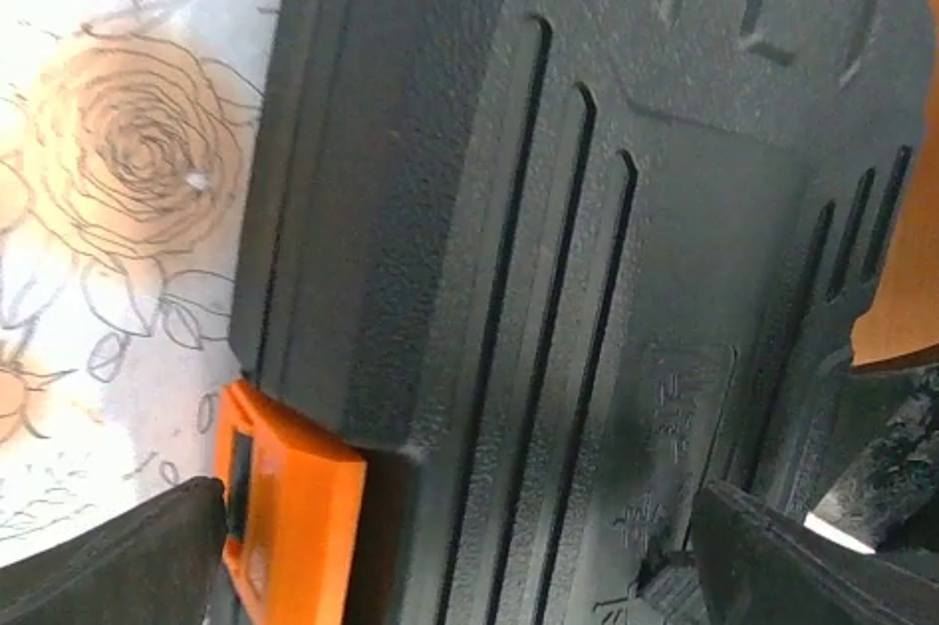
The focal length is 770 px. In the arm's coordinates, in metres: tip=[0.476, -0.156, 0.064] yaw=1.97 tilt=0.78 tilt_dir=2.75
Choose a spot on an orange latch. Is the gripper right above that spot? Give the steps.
Orange latch: at (294, 481)
Spot straight below the gripper: (454, 489)
Offset right in the image ≈ -0.033 m
Offset up in the image ≈ 0.013 m
Image right, in the arm's axes = (cos(yaw), sin(yaw)) = (cos(1.97), sin(1.97)) = (-0.389, 0.921)
Image up, in the arm's axes = (-sin(yaw), cos(yaw)) = (-0.921, -0.389)
Move = offset right × image right + offset up × image up = -0.033 × (-0.389, 0.921) + 0.013 × (-0.921, -0.389) = (0.001, -0.035) m
New position = tip + move = (0.476, -0.156) + (0.001, -0.035) = (0.477, -0.191) m
Distance to move = √(0.001² + (-0.035)²) = 0.035 m
Lined up (within 0.02 m)? 0.035 ≥ 0.02, so no
